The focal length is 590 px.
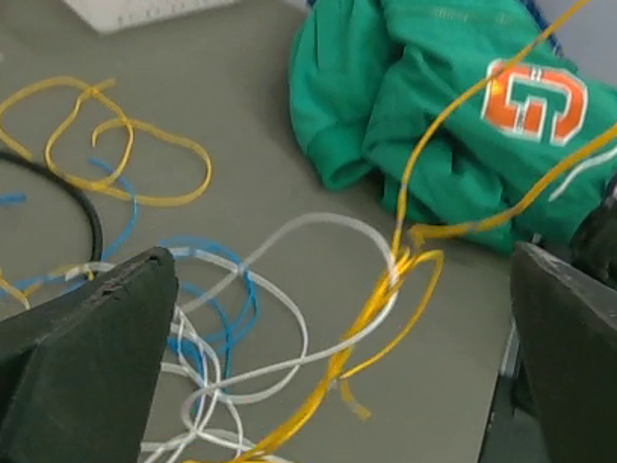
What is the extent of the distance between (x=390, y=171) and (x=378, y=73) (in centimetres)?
8.7

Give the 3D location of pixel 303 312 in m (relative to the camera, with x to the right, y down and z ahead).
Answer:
(-0.003, 0.057, 0.426)

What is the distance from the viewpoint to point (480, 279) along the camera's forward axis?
0.502 metres

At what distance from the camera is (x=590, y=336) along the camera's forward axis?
3.92 inches

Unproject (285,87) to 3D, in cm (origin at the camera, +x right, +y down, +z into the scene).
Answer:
(-2.3, -14.6, 58.7)

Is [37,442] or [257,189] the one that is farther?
[257,189]

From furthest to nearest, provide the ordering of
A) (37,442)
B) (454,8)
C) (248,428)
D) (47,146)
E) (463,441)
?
(454,8) > (47,146) > (463,441) > (248,428) > (37,442)

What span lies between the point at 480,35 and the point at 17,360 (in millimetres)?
471

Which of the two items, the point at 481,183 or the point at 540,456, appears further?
the point at 481,183

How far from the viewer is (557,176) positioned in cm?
46.6

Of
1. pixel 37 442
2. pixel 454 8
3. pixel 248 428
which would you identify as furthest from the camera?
pixel 454 8

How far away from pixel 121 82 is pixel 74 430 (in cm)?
46.5

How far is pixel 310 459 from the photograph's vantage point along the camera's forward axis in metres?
0.362

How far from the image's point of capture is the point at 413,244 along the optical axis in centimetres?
50.3

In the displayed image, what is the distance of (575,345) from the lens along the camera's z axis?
107 mm

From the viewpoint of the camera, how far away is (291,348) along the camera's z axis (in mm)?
405

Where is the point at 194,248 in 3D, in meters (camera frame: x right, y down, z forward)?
(-0.081, 0.012, 0.430)

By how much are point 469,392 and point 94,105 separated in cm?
37.1

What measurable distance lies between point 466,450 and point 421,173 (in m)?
0.204

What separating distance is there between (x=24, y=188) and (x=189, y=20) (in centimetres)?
27.9

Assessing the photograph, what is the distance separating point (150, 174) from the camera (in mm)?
462

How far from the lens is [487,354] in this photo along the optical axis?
1.486ft

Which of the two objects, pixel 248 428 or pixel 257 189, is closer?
pixel 248 428
